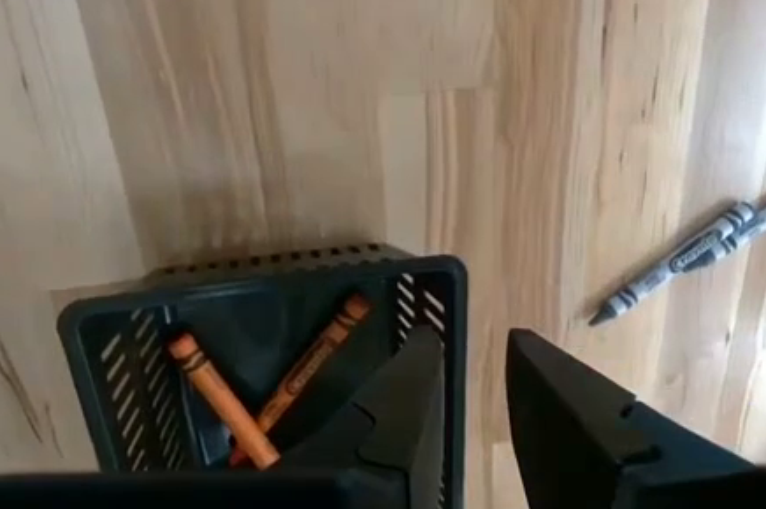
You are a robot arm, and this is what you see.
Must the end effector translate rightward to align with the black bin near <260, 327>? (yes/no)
no

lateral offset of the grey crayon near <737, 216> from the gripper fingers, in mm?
right: 131 mm

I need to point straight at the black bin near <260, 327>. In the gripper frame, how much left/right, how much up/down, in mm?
left: 75 mm, then down: 47 mm

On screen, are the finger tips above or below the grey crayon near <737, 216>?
below

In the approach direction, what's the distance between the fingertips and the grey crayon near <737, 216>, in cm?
15.6 cm

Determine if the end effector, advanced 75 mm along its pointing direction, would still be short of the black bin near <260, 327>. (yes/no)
yes

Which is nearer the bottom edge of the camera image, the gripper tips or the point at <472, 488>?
the point at <472, 488>

